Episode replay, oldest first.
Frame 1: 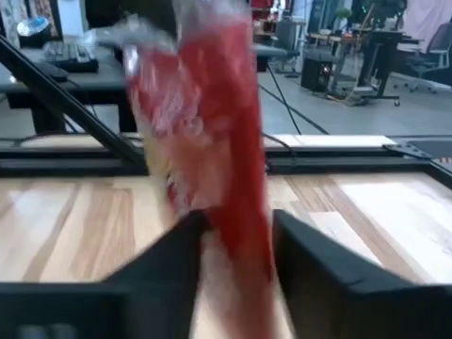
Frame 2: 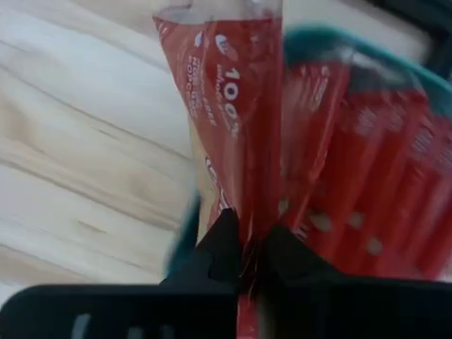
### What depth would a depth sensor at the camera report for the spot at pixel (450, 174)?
The spot at pixel (450, 174) sits about 0.18 meters away.

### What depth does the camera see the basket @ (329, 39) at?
0.19 meters, roughly.

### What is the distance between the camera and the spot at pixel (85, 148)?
Somewhere near 0.26 meters.

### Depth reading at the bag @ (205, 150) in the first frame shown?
The bag @ (205, 150) in the first frame shown sits about 0.09 meters away.

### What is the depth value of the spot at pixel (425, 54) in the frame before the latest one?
About 4.90 meters from the camera.

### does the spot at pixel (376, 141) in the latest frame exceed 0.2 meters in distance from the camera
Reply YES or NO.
NO.

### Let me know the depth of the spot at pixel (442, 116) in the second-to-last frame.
About 3.98 meters from the camera.

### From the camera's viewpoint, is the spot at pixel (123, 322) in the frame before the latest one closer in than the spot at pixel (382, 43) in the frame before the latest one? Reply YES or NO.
YES.

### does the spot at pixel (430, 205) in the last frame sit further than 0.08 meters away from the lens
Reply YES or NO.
YES.

